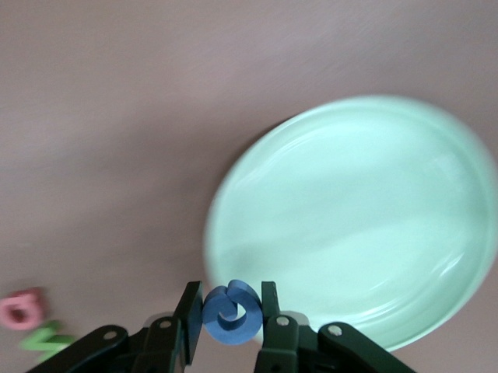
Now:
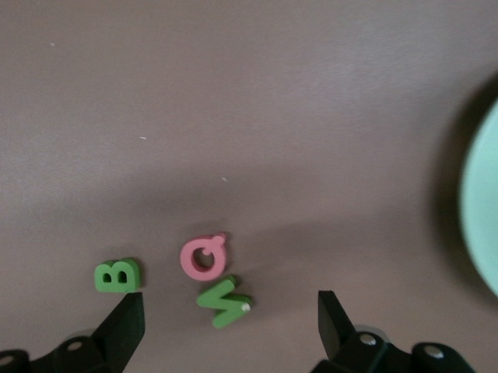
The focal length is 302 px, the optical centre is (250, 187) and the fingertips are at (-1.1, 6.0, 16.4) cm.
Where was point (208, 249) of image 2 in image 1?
[22, 304]
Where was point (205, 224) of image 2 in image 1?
[19, 282]
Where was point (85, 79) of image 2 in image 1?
out of view
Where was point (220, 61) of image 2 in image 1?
out of view
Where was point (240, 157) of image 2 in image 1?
[34, 224]
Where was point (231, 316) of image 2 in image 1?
[52, 354]
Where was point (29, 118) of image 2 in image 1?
out of view
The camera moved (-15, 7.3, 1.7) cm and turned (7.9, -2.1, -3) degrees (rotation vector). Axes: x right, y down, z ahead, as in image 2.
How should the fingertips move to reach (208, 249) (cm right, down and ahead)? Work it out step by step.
In image 1: (22, 304)
Lens distortion: small
Without the rotation = (22, 304) rotated by (-7.9, 2.1, 3) degrees = (18, 338)
Parallax in x = 18 − 208 = -190 px
Pixels from centre = 18 − 250 = -232 px
Depth = (focal length × move right − pixels from centre × move ahead) ÷ parallax = (302 × (-15) − (-232) × 1.7) ÷ (-190) = (-4530 − (-394.4)) ÷ (-190) = -4135.6 ÷ (-190) = 21.8 cm
Right of the camera = (x − centre x) × depth ÷ focal length = (208 − 250) × 21.8 ÷ 302 = -3.0 cm
Down from the camera = (y − centre y) × depth ÷ focal length = (249 − 187) × 21.8 ÷ 302 = 4.5 cm
From the fingertips = (right, down, depth) − fingertips = (-3.0, 4.5, 21.8) − (-1.1, 6.0, 16.4) = (-1.9, -1.5, 5.4) cm
Is that point where the fingertips would close? no
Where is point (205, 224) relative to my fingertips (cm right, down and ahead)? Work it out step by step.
In image 1: (19, 282)
Lens distortion: small
Without the rotation = (19, 282) rotated by (-7.9, 2.1, 3) degrees = (19, 314)
Parallax in x = 19 − 205 = -186 px
Pixels from centre = 19 − 250 = -231 px
Depth = (focal length × move right − pixels from centre × move ahead) ÷ parallax = (302 × (-15) − (-231) × 1.7) ÷ (-186) = (-4530 − (-392.7)) ÷ (-186) = -4137.3 ÷ (-186) = 22.2 cm
Right of the camera = (x − centre x) × depth ÷ focal length = (205 − 250) × 22.2 ÷ 302 = -3.3 cm
Down from the camera = (y − centre y) × depth ÷ focal length = (224 − 187) × 22.2 ÷ 302 = 2.7 cm
From the fingertips = (right, down, depth) − fingertips = (-3.3, 2.7, 22.2) − (-1.1, 6.0, 16.4) = (-2.2, -3.3, 5.8) cm
Is that point where the fingertips would close? no
